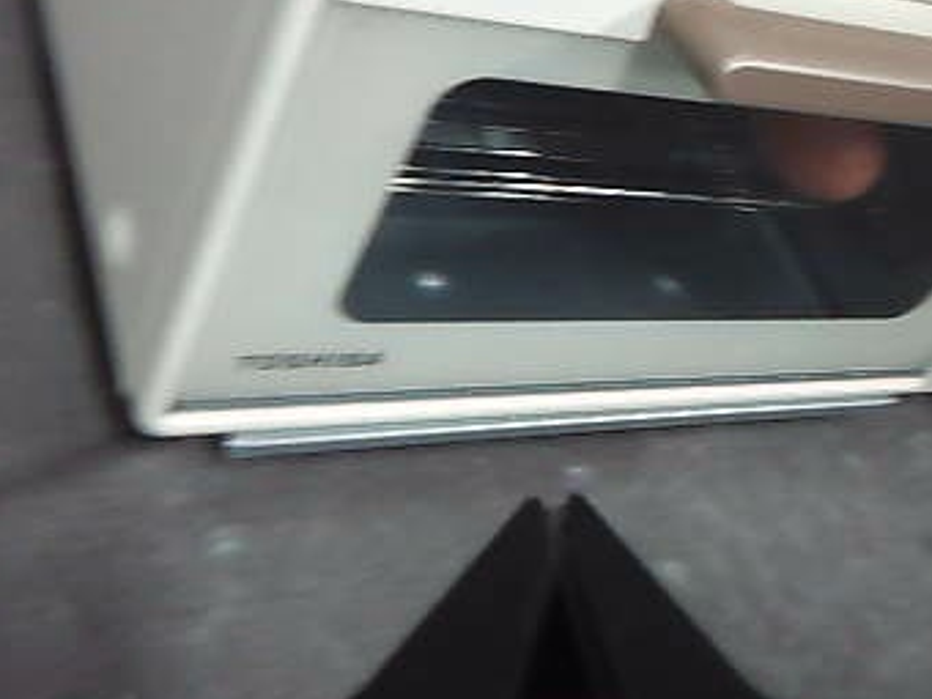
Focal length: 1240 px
Is the toaster oven beyond where the jaws end up after a 12 cm advance along their pointing direction?
[a] Yes [b] No
Answer: a
For alignment with the handle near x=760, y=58, how should the TCP move across and up or down in its own frame?
[a] right 4.2 cm, up 1.3 cm [b] left 4.2 cm, up 1.3 cm
Answer: a
Tell me whether the toaster oven is above or below the gripper axis in the wrist view, and how far.
Answer: up 2.0 cm
